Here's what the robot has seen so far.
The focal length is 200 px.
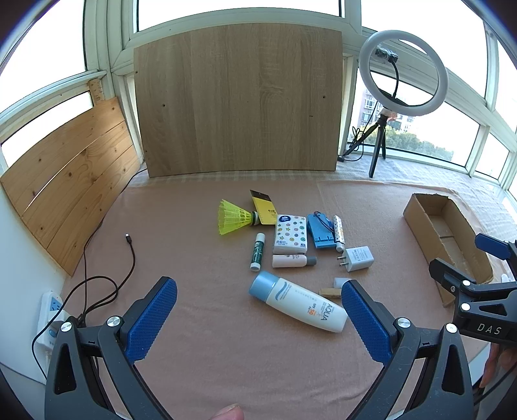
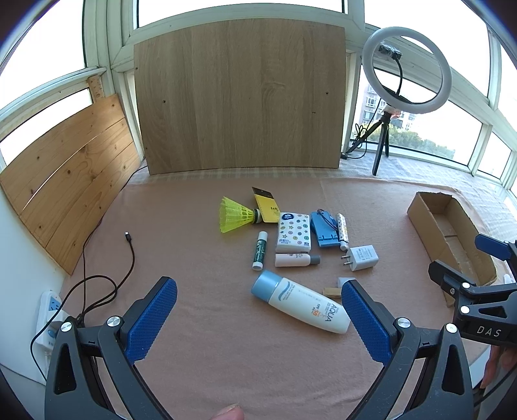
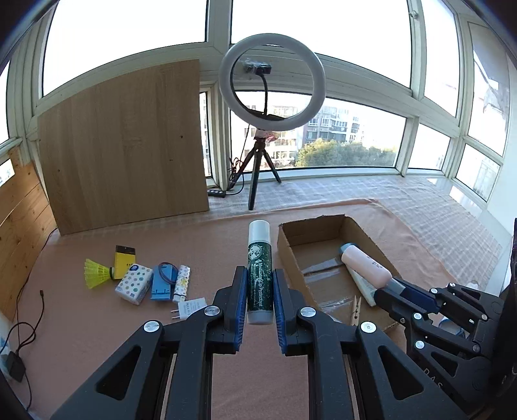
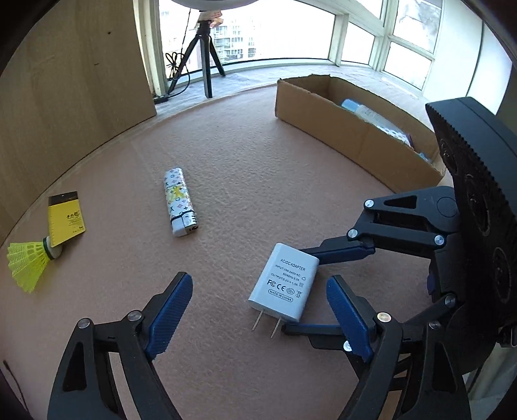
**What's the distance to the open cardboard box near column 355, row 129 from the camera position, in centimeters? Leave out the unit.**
19.6

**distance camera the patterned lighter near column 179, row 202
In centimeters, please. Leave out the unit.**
17.0

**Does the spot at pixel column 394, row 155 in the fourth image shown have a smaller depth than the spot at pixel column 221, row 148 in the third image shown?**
Yes.

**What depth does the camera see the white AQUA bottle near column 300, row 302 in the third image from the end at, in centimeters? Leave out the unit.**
23.8

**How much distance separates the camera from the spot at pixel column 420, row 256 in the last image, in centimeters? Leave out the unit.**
9.5

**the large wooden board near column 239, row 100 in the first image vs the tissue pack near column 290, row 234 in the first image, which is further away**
large wooden board

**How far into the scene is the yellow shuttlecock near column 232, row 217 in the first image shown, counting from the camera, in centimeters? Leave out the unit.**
33.9

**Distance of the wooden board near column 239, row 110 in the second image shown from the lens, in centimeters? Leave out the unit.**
42.8

